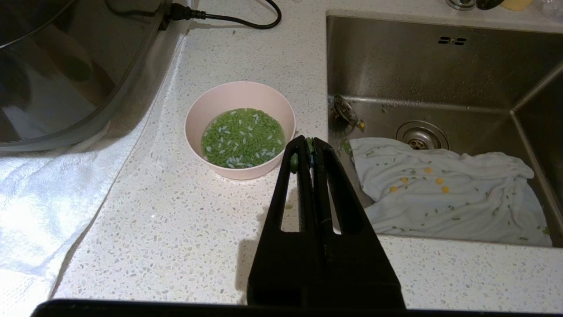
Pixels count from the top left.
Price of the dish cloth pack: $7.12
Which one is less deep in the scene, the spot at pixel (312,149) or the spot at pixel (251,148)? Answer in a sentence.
Between the spot at pixel (251,148) and the spot at pixel (312,149), the nearer to the camera turns out to be the spot at pixel (312,149).
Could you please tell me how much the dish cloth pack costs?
The dish cloth pack costs $7.12.
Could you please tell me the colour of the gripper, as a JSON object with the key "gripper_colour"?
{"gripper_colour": "black"}
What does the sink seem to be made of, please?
Stainless steel
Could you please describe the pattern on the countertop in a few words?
Small speckles on white
